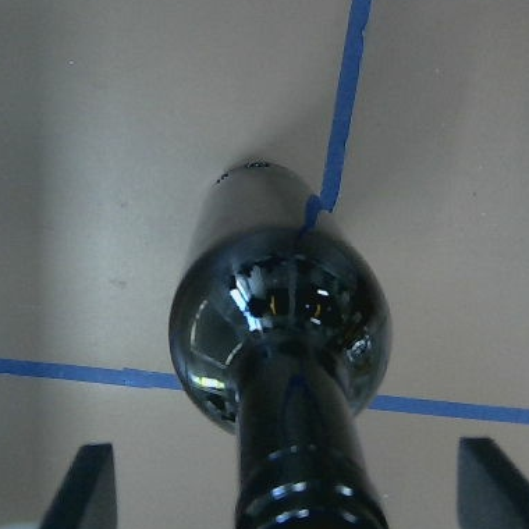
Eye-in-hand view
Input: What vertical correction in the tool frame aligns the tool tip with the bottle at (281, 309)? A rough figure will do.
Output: 3 cm up.
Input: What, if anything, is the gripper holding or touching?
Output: Nothing that can be clearly seen
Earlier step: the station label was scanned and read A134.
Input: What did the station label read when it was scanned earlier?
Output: A134
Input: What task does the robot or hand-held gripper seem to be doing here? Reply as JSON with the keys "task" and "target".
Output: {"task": "approaching an object, perhaps to grasp it", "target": "dark glossy bottle"}
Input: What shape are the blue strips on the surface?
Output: The blue strips are long, narrow and mostly straight.
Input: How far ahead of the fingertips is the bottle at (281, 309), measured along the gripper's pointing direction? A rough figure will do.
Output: 3 cm.
